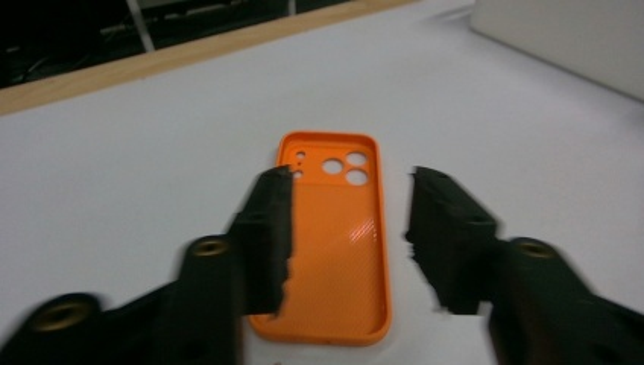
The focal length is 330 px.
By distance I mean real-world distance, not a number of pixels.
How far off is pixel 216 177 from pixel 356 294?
0.133 m

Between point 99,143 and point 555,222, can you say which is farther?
point 99,143

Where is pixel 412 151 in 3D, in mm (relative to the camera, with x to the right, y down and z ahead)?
(73, -26, 268)

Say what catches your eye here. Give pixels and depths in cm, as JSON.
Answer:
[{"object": "case", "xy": [334, 228], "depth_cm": 21.4}]

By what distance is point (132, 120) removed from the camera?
29.0cm

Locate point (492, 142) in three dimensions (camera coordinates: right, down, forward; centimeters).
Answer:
(14.4, -3.5, 27.8)

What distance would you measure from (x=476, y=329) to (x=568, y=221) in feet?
0.368

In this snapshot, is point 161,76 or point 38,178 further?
point 161,76

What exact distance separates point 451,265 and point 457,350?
0.388 ft

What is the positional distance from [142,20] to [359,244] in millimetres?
1643

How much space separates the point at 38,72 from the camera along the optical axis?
4.896 feet

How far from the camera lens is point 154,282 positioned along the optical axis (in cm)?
18.9

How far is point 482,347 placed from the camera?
169mm

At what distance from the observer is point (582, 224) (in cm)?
22.3

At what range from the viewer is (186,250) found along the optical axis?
0.234 ft

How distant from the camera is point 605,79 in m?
0.335

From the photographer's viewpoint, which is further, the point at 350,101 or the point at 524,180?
the point at 350,101

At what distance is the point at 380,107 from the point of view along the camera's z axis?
0.309 m
